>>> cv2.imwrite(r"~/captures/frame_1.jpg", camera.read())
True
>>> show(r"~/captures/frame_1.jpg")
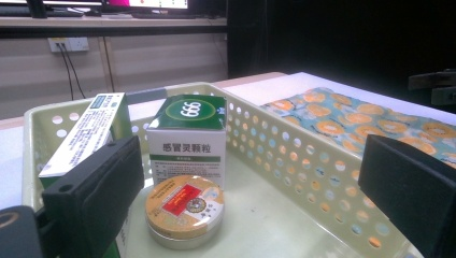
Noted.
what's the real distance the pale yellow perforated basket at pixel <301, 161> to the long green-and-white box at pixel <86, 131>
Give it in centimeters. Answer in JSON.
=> {"answer_cm": 18.8}
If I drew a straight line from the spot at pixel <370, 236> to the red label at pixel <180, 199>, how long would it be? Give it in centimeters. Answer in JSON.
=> {"answer_cm": 16.3}
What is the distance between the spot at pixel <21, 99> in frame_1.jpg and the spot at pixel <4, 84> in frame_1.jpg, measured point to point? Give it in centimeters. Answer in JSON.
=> {"answer_cm": 9.1}
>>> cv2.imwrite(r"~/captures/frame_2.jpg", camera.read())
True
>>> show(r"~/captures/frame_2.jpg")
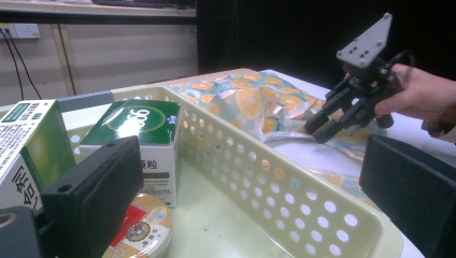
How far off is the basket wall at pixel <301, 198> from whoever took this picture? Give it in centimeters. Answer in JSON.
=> {"answer_cm": 18.2}
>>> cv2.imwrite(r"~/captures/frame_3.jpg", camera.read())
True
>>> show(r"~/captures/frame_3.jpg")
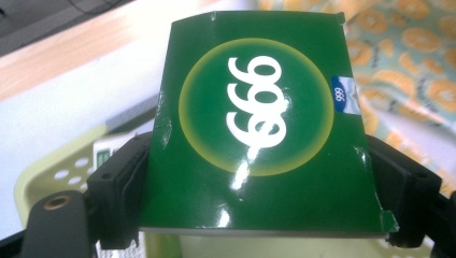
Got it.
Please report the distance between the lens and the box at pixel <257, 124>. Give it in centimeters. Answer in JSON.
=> {"answer_cm": 7.3}
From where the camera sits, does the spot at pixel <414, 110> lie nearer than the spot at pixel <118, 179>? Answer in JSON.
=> {"answer": false}
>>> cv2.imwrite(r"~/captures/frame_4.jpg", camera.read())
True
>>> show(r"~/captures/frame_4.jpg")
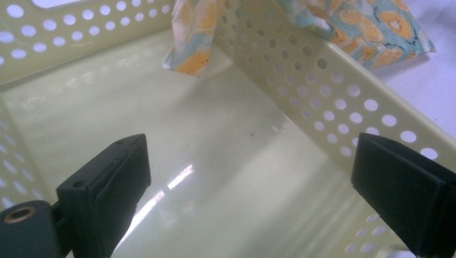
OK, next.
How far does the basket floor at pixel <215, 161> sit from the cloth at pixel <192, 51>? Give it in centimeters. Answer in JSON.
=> {"answer_cm": 8.8}
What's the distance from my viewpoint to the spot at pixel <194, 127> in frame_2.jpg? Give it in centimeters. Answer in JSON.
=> {"answer_cm": 26.8}
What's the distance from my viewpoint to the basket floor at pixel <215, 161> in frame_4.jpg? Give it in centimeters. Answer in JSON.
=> {"answer_cm": 19.3}
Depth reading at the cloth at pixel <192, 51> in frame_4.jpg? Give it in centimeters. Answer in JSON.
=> {"answer_cm": 16.0}
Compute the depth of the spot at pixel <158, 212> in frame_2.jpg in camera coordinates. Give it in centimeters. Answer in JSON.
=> {"answer_cm": 20.0}
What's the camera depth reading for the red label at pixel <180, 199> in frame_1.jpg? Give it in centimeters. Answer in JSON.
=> {"answer_cm": 21.5}
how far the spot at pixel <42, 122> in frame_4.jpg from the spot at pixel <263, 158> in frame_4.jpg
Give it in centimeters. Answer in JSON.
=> {"answer_cm": 18.3}
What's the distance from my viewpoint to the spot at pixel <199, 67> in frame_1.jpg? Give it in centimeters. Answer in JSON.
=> {"answer_cm": 184.1}
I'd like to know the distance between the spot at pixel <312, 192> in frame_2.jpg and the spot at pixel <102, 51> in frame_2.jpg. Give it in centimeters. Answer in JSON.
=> {"answer_cm": 157.8}
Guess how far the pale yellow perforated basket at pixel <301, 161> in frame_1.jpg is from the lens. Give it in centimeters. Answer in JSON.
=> {"answer_cm": 22.8}
